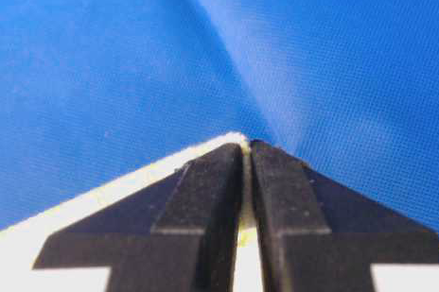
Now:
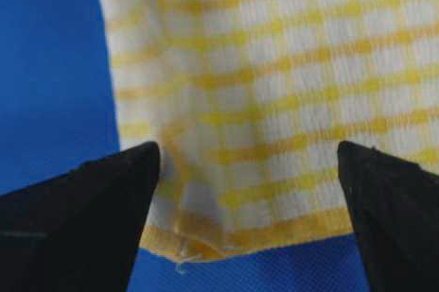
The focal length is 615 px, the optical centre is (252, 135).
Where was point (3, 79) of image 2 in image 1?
out of view
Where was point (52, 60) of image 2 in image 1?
out of view
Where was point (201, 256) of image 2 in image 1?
out of view
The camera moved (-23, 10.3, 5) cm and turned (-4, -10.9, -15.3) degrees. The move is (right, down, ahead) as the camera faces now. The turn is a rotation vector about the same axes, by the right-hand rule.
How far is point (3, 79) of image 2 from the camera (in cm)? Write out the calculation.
Match in image 1: out of view, so can't triangulate
Depth ≈ 23.8 cm
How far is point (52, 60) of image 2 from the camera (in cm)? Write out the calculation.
Match in image 1: out of view, so can't triangulate
Depth ≈ 23.6 cm
